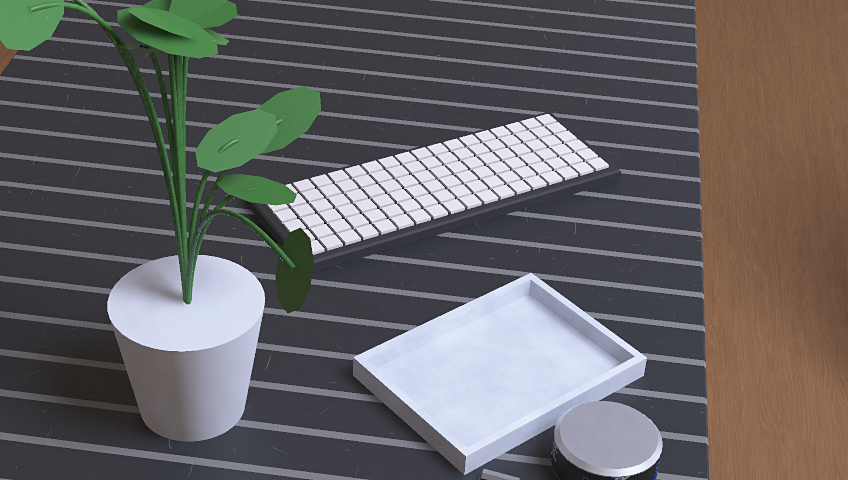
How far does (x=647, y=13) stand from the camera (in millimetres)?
1840

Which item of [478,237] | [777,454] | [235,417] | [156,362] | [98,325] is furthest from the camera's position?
[777,454]

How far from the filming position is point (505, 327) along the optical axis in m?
1.330

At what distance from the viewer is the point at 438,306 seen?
4.443ft

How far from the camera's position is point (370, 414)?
1235 millimetres

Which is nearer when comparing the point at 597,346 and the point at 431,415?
the point at 431,415

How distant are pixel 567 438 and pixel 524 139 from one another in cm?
46.6

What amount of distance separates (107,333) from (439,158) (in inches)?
15.69

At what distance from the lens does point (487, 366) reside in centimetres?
128.6

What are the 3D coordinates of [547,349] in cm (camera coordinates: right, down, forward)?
(10.7, 9.5, 130.8)

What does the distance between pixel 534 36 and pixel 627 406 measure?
68.5cm

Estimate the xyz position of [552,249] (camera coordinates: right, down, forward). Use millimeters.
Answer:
(122, 9, 1433)

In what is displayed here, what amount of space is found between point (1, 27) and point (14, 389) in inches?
16.45

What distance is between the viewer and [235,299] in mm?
1174

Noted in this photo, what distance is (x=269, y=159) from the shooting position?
5.043 feet

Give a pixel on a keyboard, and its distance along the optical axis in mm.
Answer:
(436, 188), 1478 mm

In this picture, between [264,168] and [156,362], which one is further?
[264,168]

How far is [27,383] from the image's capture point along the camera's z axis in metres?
1.246
